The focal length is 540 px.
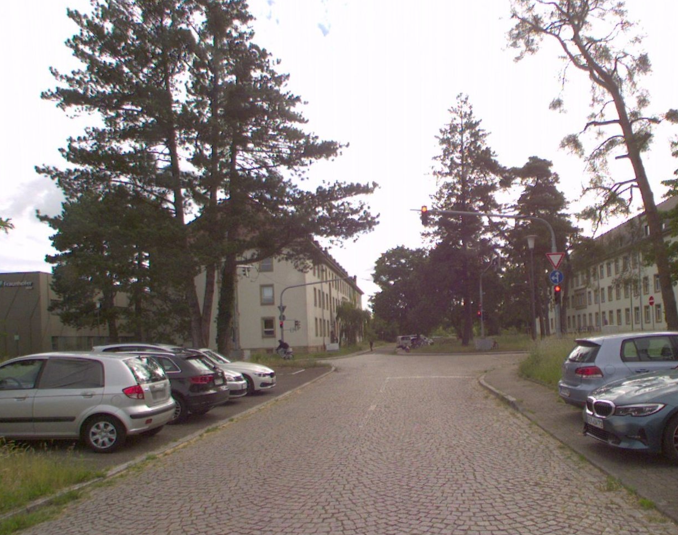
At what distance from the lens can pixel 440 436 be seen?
7.69 metres

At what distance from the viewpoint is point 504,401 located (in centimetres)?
1129

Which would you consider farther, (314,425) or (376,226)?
(376,226)

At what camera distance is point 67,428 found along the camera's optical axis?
8.39m

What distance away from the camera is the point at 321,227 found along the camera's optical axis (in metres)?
28.5

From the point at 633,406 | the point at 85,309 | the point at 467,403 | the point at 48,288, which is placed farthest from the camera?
the point at 48,288

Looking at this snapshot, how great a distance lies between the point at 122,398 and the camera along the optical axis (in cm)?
835

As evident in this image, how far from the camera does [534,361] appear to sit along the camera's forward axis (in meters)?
16.3

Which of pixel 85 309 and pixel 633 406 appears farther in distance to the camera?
pixel 85 309

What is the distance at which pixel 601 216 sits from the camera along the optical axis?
81.7ft

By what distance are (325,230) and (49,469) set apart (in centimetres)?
2042

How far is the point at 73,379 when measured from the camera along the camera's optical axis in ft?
28.0

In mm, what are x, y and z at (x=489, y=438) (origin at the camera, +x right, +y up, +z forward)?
(2241, -2496, 7495)

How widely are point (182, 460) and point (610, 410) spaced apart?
5.65 m

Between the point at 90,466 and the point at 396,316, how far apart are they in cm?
5908

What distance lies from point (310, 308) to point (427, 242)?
15.2 meters

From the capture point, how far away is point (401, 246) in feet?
220

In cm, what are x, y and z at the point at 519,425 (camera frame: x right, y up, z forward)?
(307, -262, 845)

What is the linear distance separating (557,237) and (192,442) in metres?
38.5

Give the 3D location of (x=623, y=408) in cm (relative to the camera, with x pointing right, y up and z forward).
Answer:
(336, -162, 575)

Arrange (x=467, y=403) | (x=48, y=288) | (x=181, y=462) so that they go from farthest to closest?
1. (x=48, y=288)
2. (x=467, y=403)
3. (x=181, y=462)

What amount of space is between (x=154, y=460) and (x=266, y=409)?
5.31m
